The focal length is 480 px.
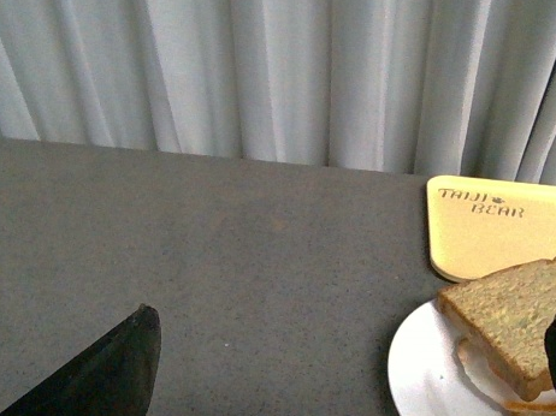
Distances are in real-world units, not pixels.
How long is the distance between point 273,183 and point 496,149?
31.7 cm

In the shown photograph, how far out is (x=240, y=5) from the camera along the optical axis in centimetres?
60.6

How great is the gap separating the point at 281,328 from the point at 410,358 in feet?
0.391

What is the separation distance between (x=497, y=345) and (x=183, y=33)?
0.543 m

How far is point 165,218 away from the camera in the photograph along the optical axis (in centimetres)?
60.4

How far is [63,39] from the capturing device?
690 mm

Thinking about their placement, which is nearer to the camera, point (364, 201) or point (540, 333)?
point (540, 333)

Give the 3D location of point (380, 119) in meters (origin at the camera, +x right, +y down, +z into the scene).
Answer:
(0.144, -0.123, 0.667)

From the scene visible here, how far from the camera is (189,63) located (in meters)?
0.677

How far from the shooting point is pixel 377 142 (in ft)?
2.243

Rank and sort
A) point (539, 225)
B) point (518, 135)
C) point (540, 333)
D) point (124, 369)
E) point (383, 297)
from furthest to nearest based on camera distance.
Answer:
point (518, 135), point (539, 225), point (383, 297), point (540, 333), point (124, 369)

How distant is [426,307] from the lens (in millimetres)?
404

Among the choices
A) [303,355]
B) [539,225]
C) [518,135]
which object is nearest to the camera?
[303,355]

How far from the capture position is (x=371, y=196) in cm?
63.9

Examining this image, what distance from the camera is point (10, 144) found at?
82.2cm

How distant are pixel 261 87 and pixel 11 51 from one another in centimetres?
37.9

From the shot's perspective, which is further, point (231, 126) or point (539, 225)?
point (231, 126)

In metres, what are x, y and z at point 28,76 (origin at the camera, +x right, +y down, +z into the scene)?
(-0.374, -0.198, 0.746)

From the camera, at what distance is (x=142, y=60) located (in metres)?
0.687

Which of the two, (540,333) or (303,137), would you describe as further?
(303,137)

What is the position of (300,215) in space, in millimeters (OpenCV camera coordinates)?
(28, 10, 602)

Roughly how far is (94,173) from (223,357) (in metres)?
0.428

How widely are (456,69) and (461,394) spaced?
0.400m
